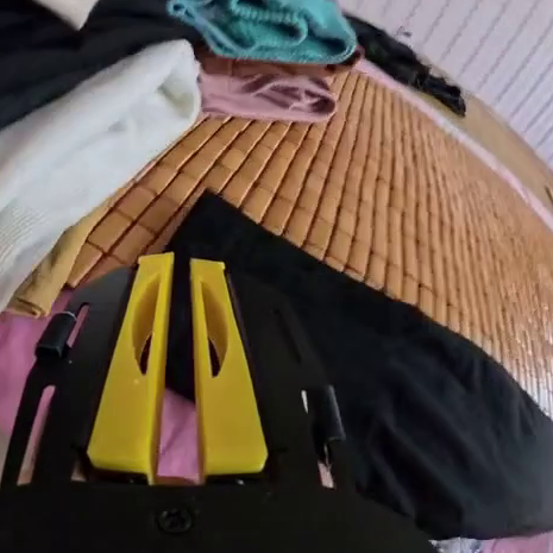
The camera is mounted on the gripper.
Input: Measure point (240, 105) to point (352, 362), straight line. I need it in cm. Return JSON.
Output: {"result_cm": 38.5}
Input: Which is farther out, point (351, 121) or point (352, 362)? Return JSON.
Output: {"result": "point (351, 121)"}
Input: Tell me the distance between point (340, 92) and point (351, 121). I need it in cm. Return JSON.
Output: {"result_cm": 14.4}
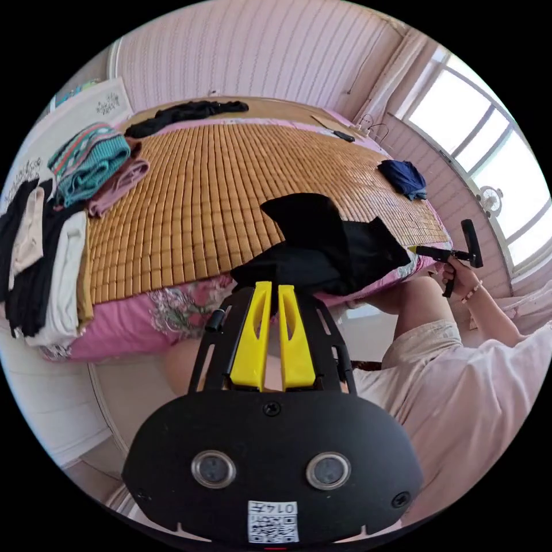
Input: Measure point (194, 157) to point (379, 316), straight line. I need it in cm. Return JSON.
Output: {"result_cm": 153.6}
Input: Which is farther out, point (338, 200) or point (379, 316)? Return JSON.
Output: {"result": "point (379, 316)"}
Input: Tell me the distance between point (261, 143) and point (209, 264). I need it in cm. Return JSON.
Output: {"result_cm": 66.2}
